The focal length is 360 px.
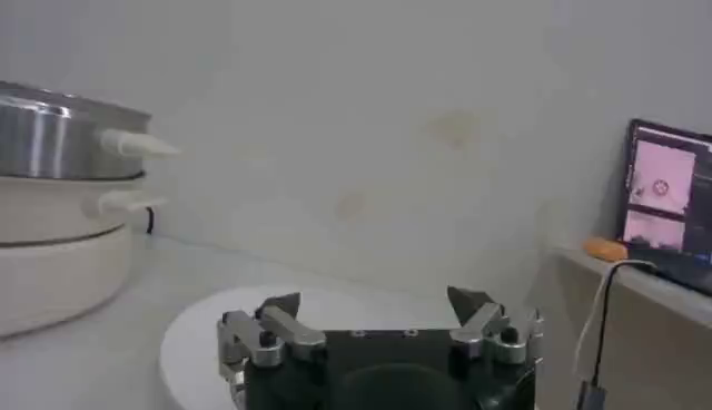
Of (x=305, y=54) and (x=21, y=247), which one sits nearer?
(x=21, y=247)

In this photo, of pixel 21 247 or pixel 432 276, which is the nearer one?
pixel 21 247

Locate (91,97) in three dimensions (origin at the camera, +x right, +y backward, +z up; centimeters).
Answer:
(-48.8, -65.6, 20.6)

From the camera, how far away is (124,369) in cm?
32.0

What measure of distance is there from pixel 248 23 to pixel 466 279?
60.5 centimetres

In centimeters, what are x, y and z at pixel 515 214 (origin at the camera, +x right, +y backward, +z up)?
(28.8, -66.3, -0.7)

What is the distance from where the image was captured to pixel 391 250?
680 millimetres

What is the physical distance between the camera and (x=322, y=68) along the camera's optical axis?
64.0 centimetres

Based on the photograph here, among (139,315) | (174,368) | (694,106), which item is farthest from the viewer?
(694,106)

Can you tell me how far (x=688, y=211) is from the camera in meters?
0.62

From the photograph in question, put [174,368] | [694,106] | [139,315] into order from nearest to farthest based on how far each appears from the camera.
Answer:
1. [174,368]
2. [139,315]
3. [694,106]

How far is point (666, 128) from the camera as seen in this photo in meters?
0.63

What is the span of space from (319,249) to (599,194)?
52.0 cm

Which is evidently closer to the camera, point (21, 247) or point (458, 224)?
point (21, 247)

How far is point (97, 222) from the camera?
36.1cm

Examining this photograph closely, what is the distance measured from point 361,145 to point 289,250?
23.6cm

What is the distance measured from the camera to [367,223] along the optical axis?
675 millimetres

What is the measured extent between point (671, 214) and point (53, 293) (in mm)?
875

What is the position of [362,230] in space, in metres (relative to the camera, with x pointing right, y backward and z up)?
(0.007, -0.677, -0.036)

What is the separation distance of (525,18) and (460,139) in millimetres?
231

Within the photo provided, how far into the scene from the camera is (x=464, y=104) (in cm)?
64.0

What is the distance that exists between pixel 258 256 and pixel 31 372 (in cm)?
40.6

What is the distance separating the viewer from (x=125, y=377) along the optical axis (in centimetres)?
31.0
